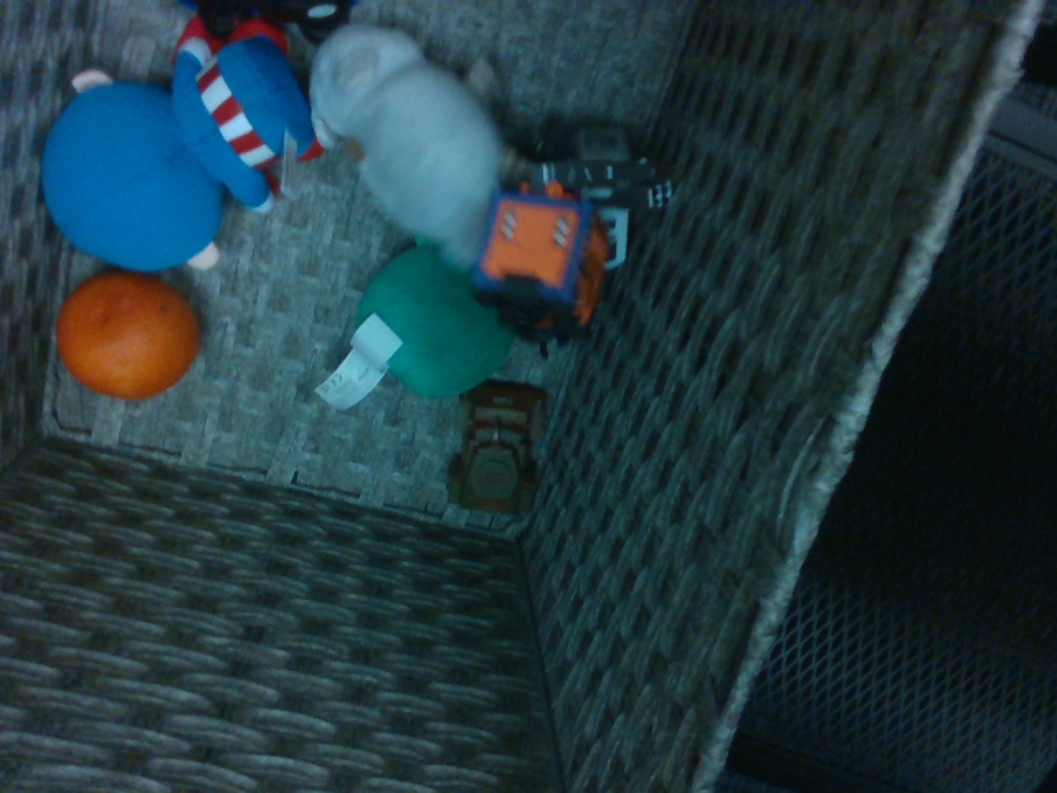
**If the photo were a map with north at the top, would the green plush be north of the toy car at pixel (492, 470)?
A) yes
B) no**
A

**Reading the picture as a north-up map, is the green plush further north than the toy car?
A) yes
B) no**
A

